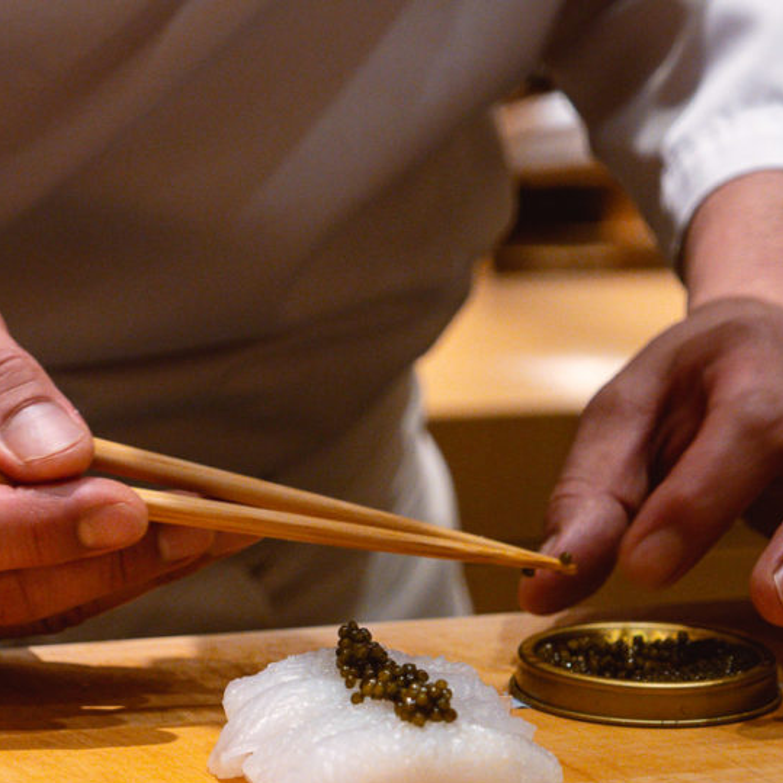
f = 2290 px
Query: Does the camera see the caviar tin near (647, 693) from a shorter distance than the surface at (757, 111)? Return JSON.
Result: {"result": true}
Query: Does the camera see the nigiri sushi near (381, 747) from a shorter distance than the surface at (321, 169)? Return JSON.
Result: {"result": true}
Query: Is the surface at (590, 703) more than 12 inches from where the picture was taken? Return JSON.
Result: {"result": true}
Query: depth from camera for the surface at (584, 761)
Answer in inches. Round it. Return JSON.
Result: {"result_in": 20}
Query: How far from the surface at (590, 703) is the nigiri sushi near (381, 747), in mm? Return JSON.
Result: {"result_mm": 80}
